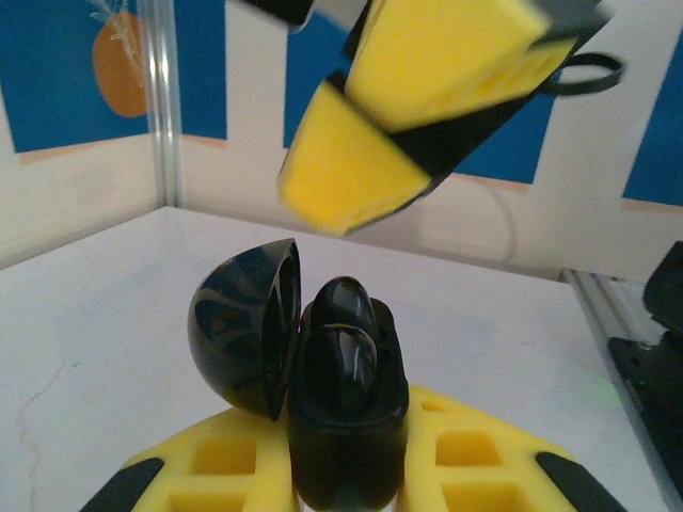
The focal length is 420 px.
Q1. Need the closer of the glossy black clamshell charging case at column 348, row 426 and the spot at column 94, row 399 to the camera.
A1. Pretty sure it's the glossy black clamshell charging case at column 348, row 426.

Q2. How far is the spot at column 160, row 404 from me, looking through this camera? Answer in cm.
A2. 33.7 cm.

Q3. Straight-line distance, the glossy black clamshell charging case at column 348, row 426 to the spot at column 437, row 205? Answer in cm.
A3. Straight line: 66.3 cm.

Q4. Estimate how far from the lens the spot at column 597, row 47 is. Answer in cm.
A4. It's about 55.9 cm away.

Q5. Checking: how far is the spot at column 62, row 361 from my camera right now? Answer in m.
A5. 0.374 m, roughly.

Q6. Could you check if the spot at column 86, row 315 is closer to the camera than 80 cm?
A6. yes

